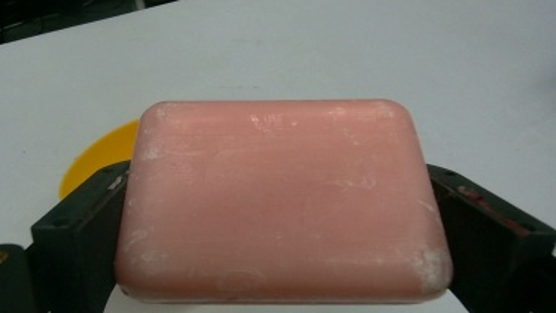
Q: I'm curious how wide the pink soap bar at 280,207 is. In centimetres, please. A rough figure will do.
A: 5 centimetres.
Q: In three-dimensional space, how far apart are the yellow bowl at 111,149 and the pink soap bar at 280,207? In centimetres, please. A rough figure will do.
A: 15 centimetres.
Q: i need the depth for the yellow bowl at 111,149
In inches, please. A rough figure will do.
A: 8 inches.
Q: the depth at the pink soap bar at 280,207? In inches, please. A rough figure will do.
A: 3 inches.
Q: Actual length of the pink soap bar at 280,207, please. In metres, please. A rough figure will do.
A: 0.07 metres.
